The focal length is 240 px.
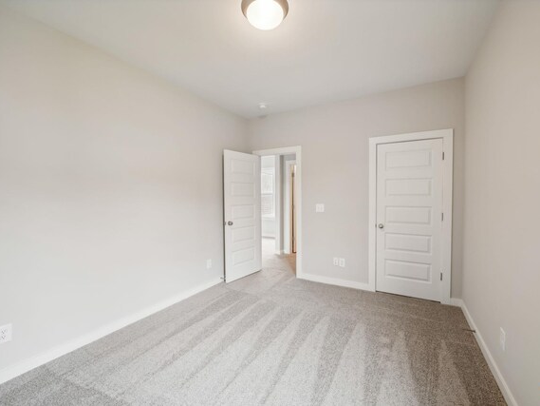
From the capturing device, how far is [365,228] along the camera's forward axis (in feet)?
10.4

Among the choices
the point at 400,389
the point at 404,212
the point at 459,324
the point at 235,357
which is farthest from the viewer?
the point at 404,212

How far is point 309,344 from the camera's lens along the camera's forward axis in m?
2.06

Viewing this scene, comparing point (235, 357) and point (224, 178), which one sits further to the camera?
point (224, 178)

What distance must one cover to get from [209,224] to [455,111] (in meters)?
3.41

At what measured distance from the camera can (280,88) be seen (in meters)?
2.97

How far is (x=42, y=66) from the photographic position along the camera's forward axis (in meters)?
1.91

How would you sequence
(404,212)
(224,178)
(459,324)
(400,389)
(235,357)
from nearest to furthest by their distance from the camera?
(400,389) < (235,357) < (459,324) < (404,212) < (224,178)

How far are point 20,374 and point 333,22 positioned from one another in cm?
351

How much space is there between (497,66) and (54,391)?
3.85 meters

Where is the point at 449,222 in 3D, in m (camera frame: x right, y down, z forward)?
(2.11, 0.22, 2.66)

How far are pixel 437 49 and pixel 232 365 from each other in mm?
3241

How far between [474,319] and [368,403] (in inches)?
60.0

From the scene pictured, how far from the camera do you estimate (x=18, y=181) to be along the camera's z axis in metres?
1.81

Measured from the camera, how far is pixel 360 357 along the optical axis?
187 cm

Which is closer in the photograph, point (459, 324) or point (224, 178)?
point (459, 324)

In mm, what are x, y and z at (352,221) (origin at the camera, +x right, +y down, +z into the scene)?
(1174, 252, 3271)

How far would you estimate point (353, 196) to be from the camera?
128 inches

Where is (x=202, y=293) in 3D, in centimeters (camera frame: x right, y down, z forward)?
(-90, 122, 323)

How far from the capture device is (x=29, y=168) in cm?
186

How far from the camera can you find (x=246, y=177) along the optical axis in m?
3.87

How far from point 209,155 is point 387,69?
2.45 m

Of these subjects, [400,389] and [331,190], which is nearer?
[400,389]
